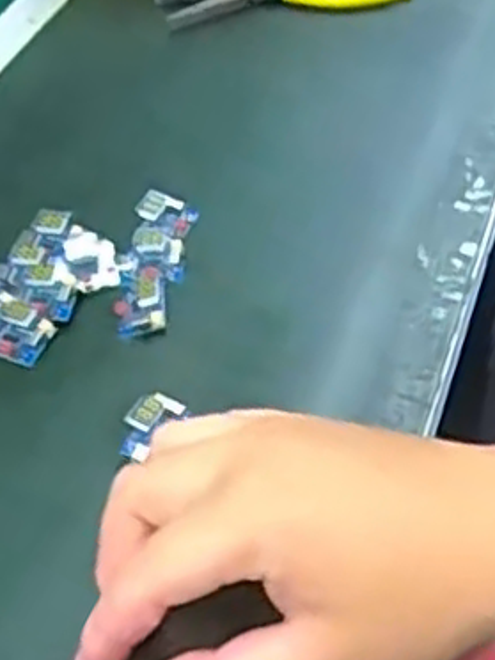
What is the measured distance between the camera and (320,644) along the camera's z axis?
1.032ft

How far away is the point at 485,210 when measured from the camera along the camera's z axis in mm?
499

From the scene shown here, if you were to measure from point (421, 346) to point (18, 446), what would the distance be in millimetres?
169

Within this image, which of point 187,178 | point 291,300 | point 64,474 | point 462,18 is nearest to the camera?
point 64,474

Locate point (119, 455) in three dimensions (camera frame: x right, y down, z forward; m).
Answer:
(-0.049, 0.048, 0.424)

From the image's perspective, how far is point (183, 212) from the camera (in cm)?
51.9

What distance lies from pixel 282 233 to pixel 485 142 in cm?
11.8

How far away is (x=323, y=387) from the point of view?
0.436 m

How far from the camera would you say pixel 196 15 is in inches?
25.86

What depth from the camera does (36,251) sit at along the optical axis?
1.647ft

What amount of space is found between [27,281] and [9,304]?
0.013 m

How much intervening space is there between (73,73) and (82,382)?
0.236 metres

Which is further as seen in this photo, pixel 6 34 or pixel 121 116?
pixel 6 34

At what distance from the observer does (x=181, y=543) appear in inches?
12.72

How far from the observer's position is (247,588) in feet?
1.059

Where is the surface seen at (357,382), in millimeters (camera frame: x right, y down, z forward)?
(45, 21, 434)

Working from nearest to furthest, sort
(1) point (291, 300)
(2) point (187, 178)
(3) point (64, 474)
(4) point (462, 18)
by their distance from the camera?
(3) point (64, 474) < (1) point (291, 300) < (2) point (187, 178) < (4) point (462, 18)

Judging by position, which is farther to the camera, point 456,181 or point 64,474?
point 456,181

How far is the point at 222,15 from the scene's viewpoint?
2.141 feet

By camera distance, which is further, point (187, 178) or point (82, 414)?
point (187, 178)

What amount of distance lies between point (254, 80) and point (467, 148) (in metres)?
0.143

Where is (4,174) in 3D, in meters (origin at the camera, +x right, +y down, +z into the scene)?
(-0.128, -0.082, 0.566)

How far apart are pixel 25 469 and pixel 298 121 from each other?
0.255 m
